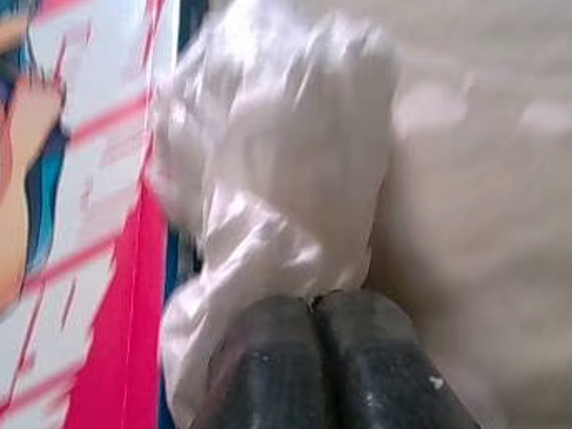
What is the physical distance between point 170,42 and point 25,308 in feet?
0.22

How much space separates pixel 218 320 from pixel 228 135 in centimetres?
3.1

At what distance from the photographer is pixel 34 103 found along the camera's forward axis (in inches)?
6.20

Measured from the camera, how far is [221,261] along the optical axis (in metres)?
0.11

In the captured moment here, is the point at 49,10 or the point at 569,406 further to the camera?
the point at 49,10

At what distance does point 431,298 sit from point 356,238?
17 millimetres

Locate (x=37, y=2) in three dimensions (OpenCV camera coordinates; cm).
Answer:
(-6.4, -5.4, 17.7)

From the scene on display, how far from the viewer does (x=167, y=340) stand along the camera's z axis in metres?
0.11

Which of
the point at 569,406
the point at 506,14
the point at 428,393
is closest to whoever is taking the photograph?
the point at 428,393

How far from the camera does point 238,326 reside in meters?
0.10

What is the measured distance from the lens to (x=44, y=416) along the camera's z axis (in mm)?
115

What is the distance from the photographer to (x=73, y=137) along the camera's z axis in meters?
0.15

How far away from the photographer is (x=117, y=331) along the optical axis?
0.393ft

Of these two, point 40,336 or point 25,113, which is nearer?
point 40,336

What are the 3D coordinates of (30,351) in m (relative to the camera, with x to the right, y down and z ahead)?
(-0.047, 0.026, 0.123)

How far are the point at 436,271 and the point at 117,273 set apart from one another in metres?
0.06

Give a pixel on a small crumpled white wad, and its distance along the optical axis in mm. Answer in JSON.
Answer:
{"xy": [283, 142], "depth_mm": 110}

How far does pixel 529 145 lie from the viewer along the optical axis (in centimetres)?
12.7
